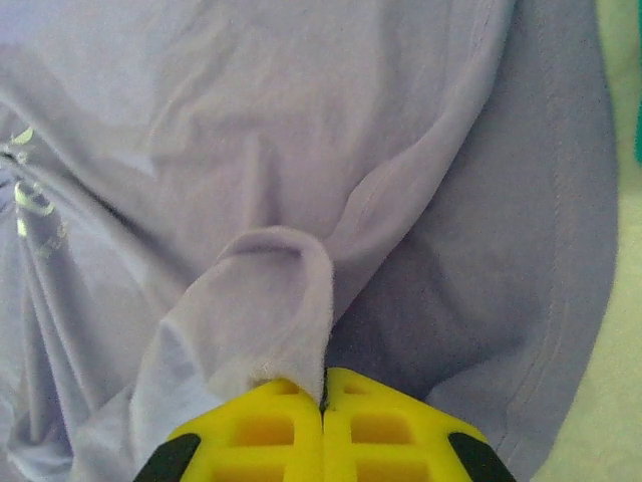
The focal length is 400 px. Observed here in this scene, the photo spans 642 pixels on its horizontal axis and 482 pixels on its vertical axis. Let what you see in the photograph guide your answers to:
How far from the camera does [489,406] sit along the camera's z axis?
0.162m

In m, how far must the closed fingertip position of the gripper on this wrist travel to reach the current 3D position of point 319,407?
0.021

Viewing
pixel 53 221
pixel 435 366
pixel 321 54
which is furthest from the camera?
pixel 53 221

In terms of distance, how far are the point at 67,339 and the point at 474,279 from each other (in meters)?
0.284

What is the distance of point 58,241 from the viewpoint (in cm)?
30.1

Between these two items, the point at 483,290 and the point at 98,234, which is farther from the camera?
the point at 98,234

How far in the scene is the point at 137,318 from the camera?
0.258m

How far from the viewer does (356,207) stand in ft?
0.608

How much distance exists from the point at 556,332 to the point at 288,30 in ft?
0.640

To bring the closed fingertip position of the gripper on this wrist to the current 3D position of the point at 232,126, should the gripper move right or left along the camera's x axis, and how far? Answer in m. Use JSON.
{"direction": "left", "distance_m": 0.050}

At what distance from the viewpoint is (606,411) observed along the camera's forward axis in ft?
0.479

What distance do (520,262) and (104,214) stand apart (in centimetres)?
26.0

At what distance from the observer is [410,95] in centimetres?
18.2

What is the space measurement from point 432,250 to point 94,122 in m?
0.258

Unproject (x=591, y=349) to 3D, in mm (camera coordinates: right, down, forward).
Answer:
(105, 41, 149)

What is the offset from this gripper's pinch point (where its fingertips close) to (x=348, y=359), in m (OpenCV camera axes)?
(0.014, 0.021, 0.096)

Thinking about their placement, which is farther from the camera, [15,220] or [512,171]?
[15,220]

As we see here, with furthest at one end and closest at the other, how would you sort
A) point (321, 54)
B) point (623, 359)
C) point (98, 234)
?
1. point (98, 234)
2. point (321, 54)
3. point (623, 359)

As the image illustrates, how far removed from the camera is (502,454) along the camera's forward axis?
0.521ft

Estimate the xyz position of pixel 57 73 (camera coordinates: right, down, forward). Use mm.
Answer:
(-204, -133, 308)

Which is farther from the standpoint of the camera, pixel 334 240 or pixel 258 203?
pixel 258 203

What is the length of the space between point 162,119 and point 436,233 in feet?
0.620

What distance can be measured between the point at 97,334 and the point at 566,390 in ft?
0.930

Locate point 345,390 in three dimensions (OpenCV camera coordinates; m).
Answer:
(0.006, 0.030, 0.081)

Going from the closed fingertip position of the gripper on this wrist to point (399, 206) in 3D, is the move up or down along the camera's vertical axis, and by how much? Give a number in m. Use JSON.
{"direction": "up", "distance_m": 0.051}

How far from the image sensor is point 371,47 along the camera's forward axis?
0.627 ft

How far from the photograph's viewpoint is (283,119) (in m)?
0.213
